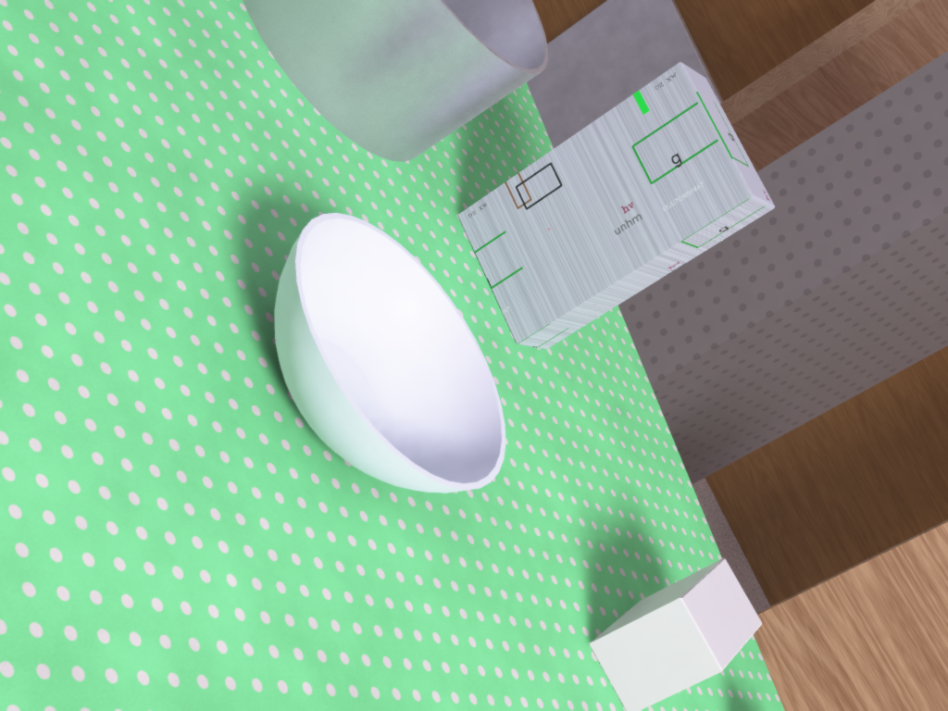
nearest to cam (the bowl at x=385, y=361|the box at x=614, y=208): bowl
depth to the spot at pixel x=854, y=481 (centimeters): 363.4
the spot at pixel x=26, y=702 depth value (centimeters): 43.3
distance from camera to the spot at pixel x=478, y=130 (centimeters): 99.0
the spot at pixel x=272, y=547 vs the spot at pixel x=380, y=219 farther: spot at pixel x=380, y=219
